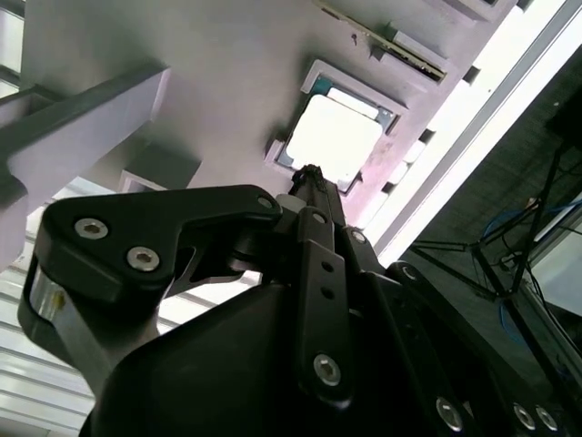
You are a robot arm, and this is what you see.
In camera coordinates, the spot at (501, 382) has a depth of 8.6 cm.
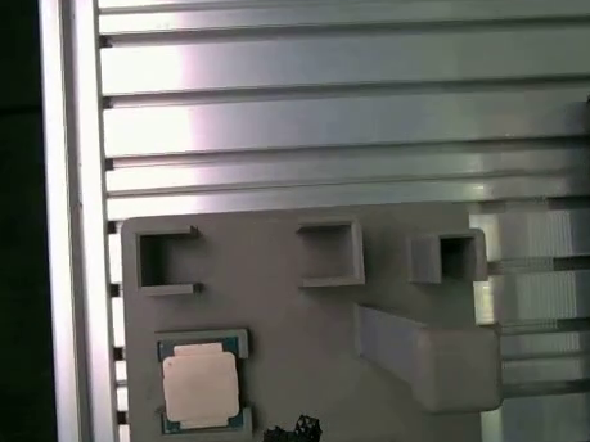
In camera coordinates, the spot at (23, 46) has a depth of 114.5 cm.
